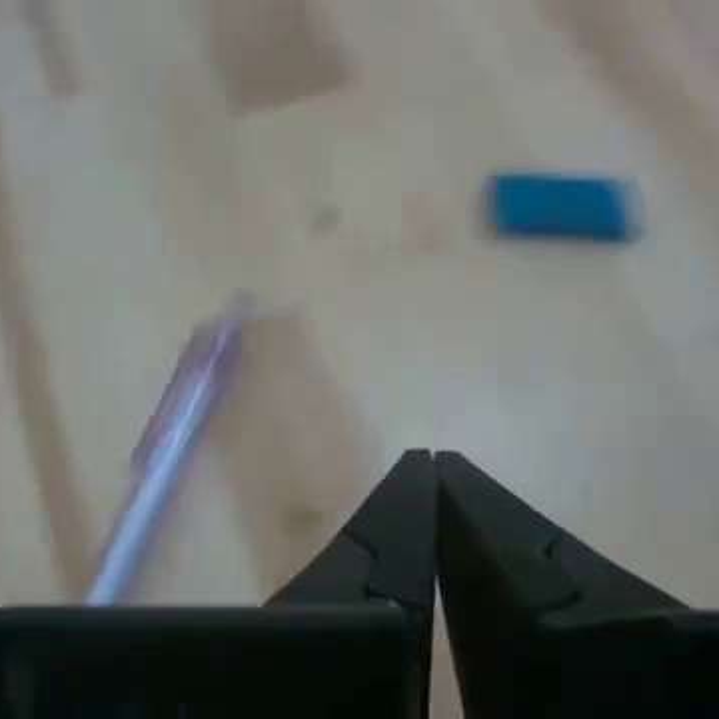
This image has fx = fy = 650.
### Sweeping the gripper from the image's right edge toward its left edge, which object does it meet first, the blue eraser located at <562, 206> or the purple pen located at <206, 360>? Format: JSON
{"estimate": "the blue eraser"}

### As seen from the camera, a string stretched from the purple pen located at <206, 360> to the gripper would run in which direction, left or right? Format: JSON
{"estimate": "right"}

